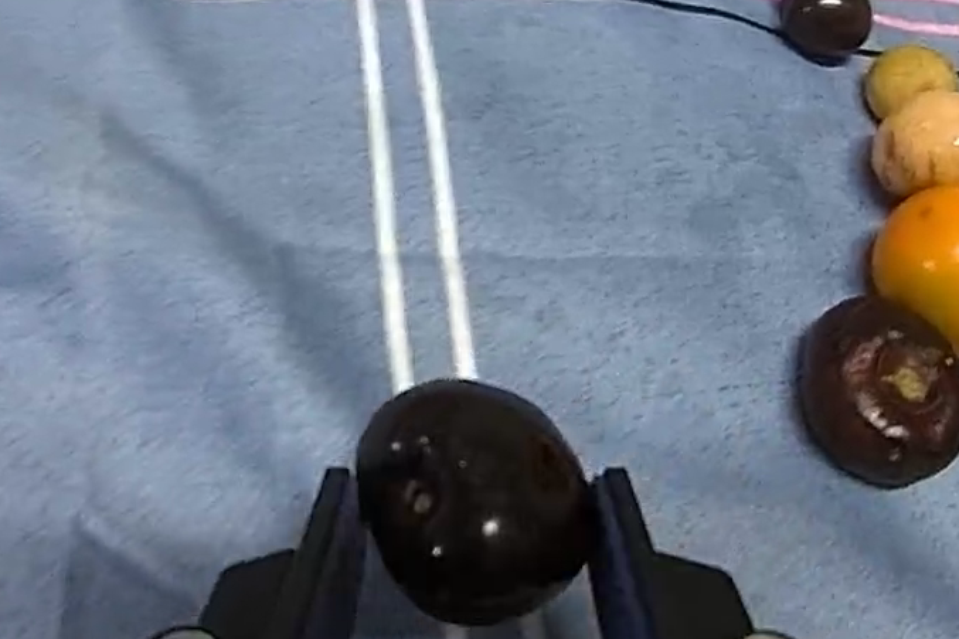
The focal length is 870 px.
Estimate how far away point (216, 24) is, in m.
0.21
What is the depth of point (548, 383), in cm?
17.6
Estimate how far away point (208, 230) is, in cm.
17.1
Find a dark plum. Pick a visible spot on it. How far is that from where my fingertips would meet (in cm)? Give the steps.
Where the fingertips would meet: pixel (469, 494), depth ~ 13.1 cm
Dark plum: pixel (476, 522), depth ~ 10.7 cm
Ahead = object depth - fingertip depth = 10.7 - 13.1 = -2.4 cm
Right of the fingertips ~ 0.1 cm
Down from the fingertips ~ -0.3 cm
Straight-line distance = sqrt(ahead**2 + right**2 + down**2) = sqrt((-2.4)**2 + 0.1**2 + (-0.3)**2) = 2.4 cm
